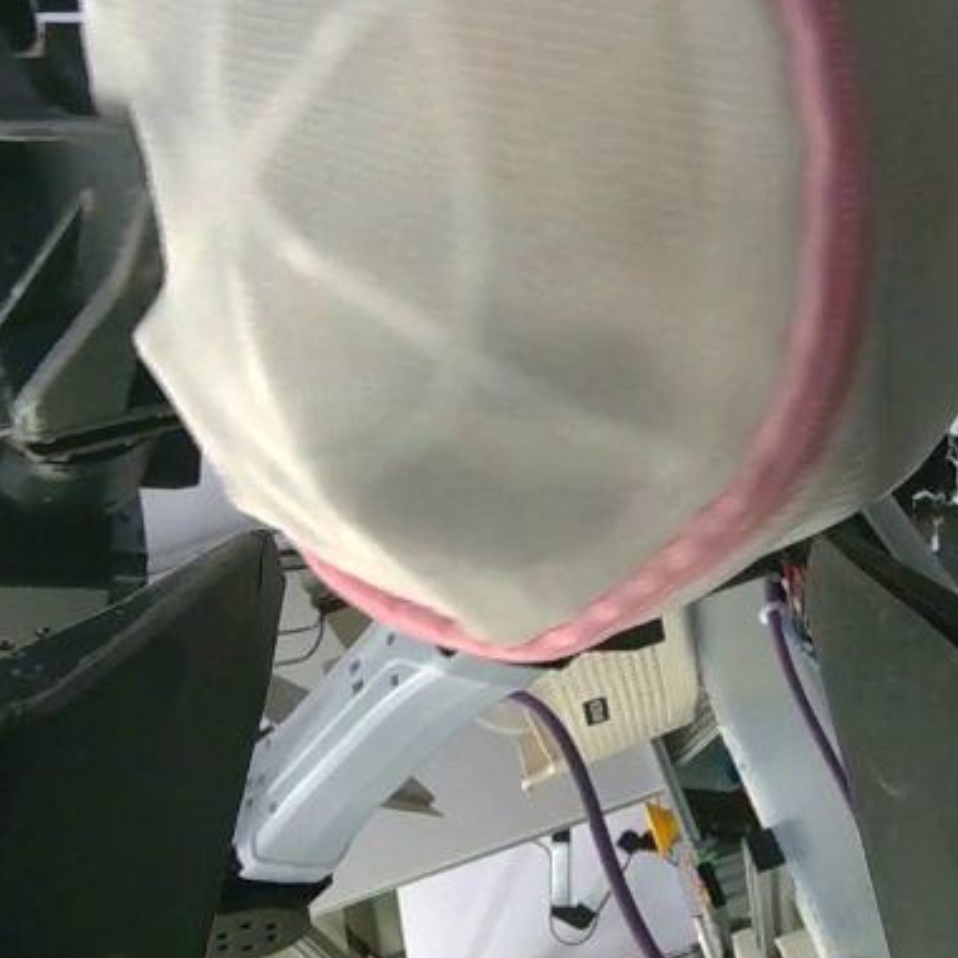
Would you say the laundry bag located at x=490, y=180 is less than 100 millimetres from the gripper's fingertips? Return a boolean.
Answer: True
